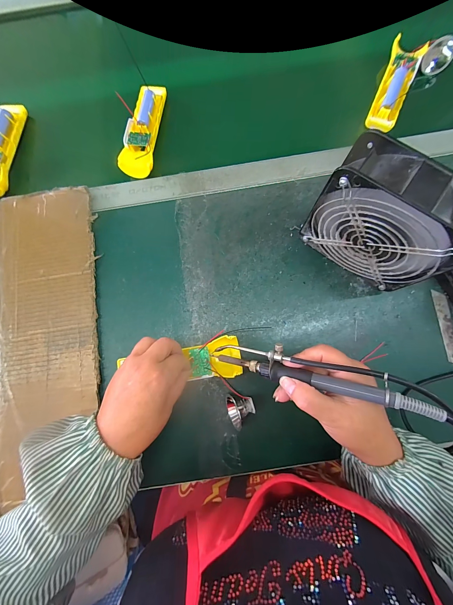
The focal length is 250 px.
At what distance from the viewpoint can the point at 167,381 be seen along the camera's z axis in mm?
245

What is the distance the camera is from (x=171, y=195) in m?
0.386

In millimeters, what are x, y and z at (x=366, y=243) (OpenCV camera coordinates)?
(159, -66, 279)

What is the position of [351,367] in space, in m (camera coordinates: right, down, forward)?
(0.110, 0.058, 0.218)

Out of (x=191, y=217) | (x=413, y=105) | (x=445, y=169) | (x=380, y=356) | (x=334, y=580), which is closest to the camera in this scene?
(x=334, y=580)

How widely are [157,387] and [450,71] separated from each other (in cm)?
144.7

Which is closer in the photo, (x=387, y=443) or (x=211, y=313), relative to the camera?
(x=387, y=443)

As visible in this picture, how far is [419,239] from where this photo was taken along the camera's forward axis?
9.14 inches

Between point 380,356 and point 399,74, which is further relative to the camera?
point 399,74

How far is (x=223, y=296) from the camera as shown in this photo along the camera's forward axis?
0.356 metres

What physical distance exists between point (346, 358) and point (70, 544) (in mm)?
291

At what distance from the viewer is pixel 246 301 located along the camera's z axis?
0.353 metres

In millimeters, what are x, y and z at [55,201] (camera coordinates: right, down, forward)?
(-264, -155, 382)

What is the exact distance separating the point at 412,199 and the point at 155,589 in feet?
1.233

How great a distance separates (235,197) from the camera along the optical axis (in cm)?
38.0

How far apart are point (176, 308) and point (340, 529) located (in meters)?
0.287

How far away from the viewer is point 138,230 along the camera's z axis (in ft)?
1.241

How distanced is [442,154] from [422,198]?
258 mm

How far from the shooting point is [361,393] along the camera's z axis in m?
0.207

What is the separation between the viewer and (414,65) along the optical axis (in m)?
0.387

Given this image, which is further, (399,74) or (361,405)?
(399,74)

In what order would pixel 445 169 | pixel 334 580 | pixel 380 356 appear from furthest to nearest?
pixel 380 356, pixel 445 169, pixel 334 580

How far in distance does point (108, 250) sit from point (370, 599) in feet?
1.444
